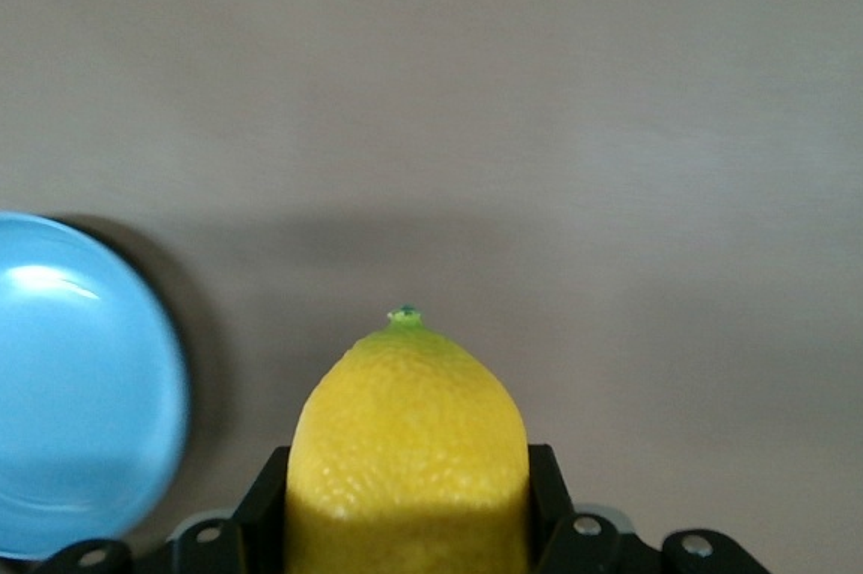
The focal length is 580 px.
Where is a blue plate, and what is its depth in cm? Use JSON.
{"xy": [78, 365], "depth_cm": 32.3}
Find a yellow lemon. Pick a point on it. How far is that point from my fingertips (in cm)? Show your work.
Where the fingertips would meet: at (414, 467), depth ≈ 16.4 cm
Yellow lemon: at (407, 477), depth ≈ 11.9 cm
Ahead = object depth - fingertip depth = 11.9 - 16.4 = -4.5 cm
Right of the fingertips ≈ 0.2 cm
Down from the fingertips ≈ -1.4 cm
Distance = sqrt(ahead^2 + right^2 + down^2) = sqrt((-4.5)^2 + 0.2^2 + (-1.4)^2) = 4.7 cm
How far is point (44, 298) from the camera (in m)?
0.321
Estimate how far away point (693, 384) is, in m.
0.307
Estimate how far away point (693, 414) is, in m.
0.308
